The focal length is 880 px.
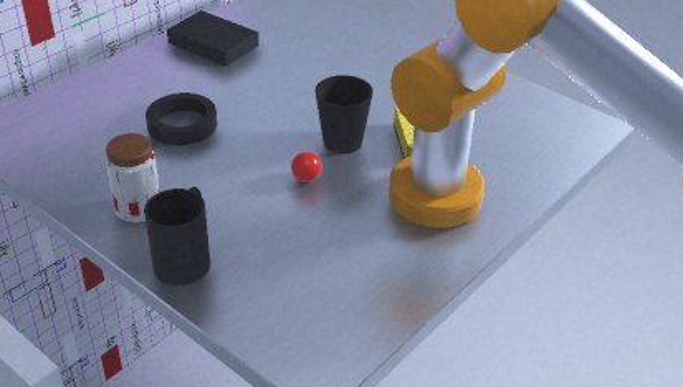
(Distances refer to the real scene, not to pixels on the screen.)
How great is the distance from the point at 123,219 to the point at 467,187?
45.6 cm

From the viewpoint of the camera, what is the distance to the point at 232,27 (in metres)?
1.513

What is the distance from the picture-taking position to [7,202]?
1.645 meters

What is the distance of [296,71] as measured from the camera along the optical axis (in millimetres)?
1458

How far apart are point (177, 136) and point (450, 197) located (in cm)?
41.2

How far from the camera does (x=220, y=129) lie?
52.26 inches

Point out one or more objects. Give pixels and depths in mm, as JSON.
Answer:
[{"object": "cup", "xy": [343, 121], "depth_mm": 1240}, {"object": "box", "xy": [212, 38], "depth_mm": 1481}, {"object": "jar", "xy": [131, 174], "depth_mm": 1104}]

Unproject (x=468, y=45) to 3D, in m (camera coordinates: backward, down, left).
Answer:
(-0.989, -0.168, -0.144)

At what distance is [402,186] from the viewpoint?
1.177 m

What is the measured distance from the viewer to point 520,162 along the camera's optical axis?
1.279 meters

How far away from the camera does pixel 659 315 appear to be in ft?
7.581

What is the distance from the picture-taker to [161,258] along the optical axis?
1.053 metres

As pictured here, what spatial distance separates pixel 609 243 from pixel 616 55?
1676 mm

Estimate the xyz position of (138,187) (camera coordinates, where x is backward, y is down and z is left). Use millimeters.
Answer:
(-1120, -8, 258)
